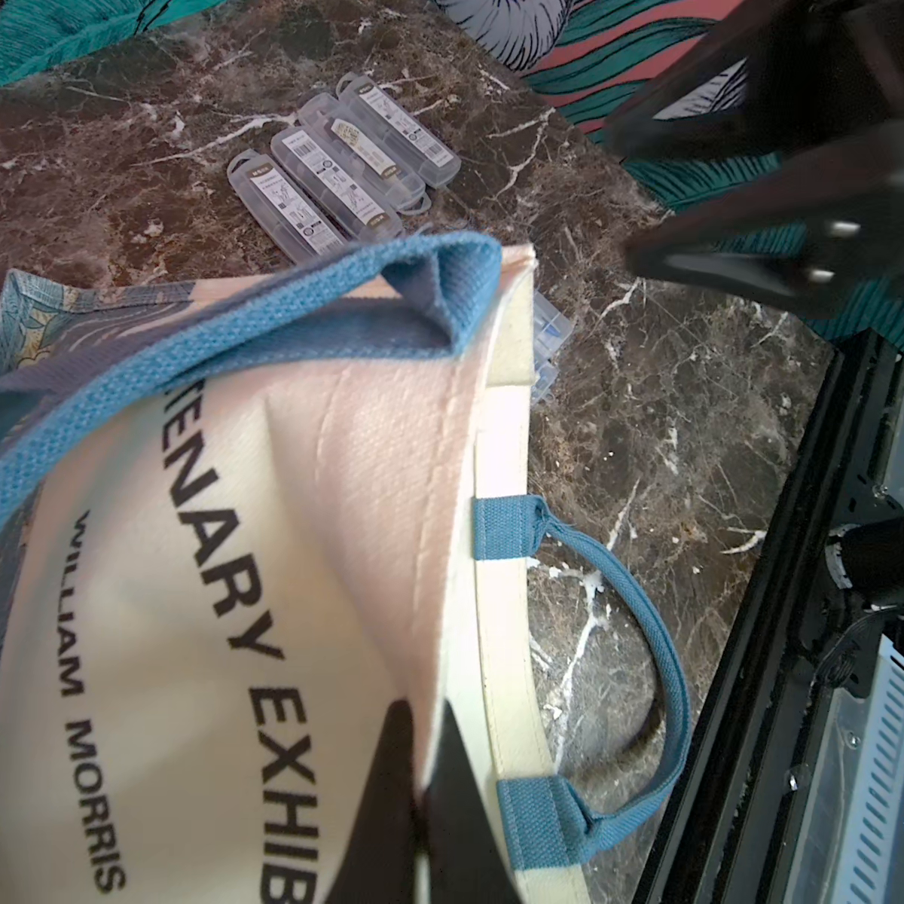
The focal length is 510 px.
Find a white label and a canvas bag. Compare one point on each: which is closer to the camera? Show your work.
White label: at (380, 102), depth: about 49.7 cm
Canvas bag: at (339, 384), depth: about 10.4 cm
Comparison: 10.4 < 49.7
Closer: canvas bag
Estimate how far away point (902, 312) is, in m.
0.536
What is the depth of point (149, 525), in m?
0.111
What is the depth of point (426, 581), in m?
0.087
